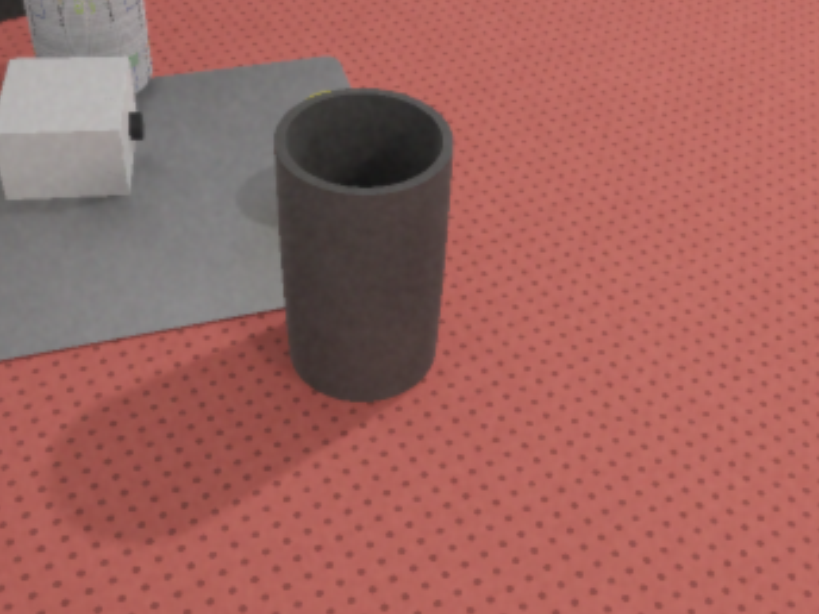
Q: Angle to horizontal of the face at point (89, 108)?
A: around 0°
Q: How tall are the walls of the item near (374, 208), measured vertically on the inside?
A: around 12.4 centimeters
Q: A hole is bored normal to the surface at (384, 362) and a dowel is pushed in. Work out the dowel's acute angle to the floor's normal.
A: around 88°
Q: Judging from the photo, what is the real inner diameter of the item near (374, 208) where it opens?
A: around 6.6 centimeters
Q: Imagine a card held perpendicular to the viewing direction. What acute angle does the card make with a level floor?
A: around 45°
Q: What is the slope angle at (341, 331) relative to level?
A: around 89°
